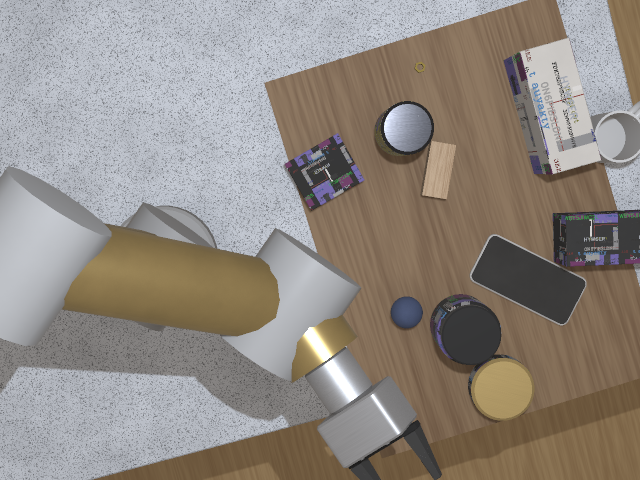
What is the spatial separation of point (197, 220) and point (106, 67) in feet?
0.784

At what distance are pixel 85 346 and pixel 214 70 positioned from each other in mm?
412

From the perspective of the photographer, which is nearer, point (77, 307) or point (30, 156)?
point (77, 307)

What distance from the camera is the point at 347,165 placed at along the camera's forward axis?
136.5 cm

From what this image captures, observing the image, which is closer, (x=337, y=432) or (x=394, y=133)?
(x=337, y=432)

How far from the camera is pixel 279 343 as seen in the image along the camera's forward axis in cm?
103.0

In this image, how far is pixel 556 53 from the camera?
1281mm

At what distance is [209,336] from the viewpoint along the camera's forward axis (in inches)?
55.39

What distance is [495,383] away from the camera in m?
1.379

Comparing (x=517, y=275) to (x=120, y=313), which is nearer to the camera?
(x=120, y=313)

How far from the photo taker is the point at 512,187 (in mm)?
1397

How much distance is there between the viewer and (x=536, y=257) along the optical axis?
1396mm

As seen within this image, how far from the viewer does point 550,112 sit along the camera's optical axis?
1.286 metres

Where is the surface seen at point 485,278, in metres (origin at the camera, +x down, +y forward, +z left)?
(0.052, 1.396, -0.223)

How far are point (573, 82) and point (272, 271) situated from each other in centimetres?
49.4

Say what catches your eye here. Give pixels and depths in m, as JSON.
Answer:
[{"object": "can", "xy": [501, 387], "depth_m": 1.380}, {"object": "ball", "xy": [406, 312], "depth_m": 1.364}]

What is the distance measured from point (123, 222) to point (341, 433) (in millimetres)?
474

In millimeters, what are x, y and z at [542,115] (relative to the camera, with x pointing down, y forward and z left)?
(-155, 1286, -276)
